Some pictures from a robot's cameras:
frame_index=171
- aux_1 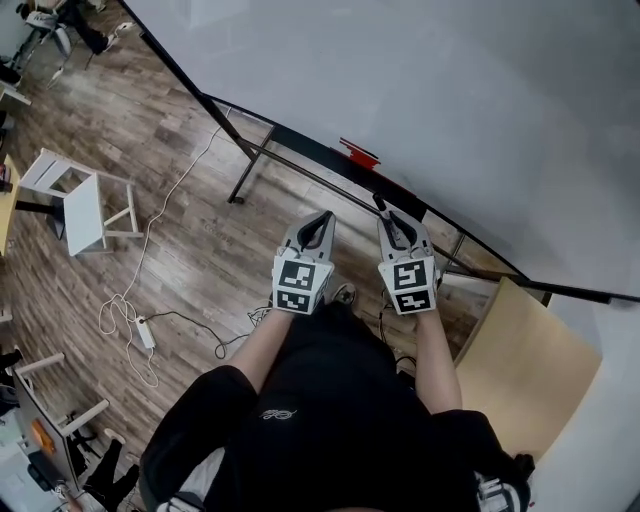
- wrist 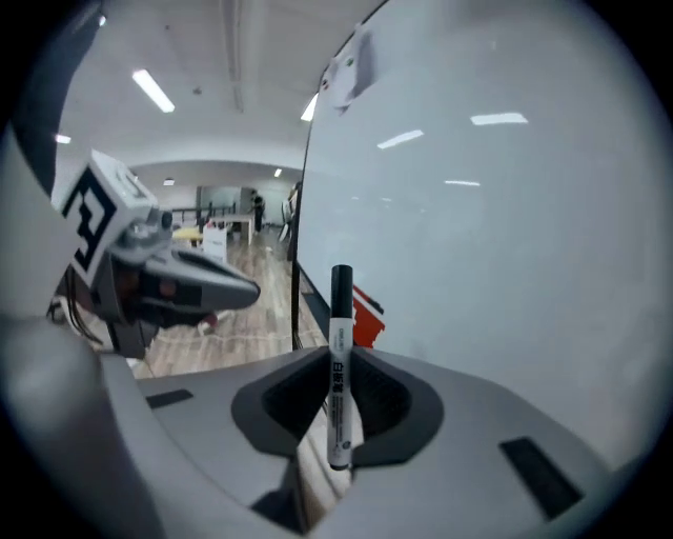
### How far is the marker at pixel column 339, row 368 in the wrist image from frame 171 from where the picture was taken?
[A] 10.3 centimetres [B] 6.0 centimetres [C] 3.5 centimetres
A

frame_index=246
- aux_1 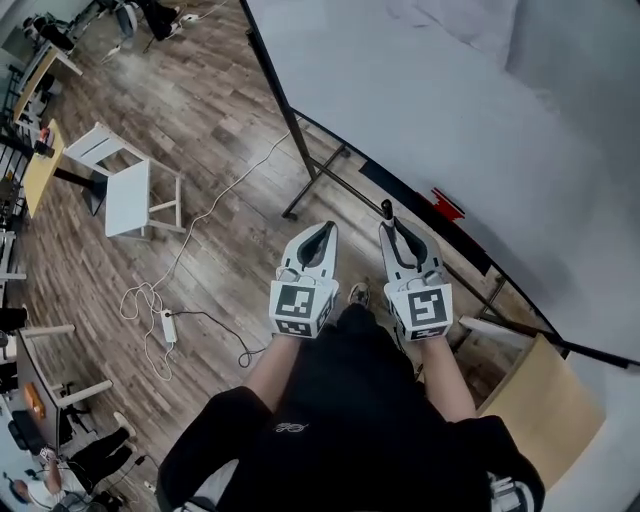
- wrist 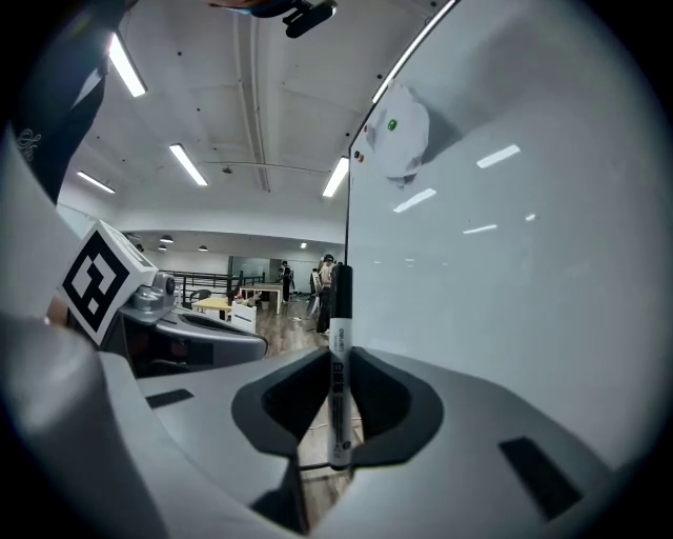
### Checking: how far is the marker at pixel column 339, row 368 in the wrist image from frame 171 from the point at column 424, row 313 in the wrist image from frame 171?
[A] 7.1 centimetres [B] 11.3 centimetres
B

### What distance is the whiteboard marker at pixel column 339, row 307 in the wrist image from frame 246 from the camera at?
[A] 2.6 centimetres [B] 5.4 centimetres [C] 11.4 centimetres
C

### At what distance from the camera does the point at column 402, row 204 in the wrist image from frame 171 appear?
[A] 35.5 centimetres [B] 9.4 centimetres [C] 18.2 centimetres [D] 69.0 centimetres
C

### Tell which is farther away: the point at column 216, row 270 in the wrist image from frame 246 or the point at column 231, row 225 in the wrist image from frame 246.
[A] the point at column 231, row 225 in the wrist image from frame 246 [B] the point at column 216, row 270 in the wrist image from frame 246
B

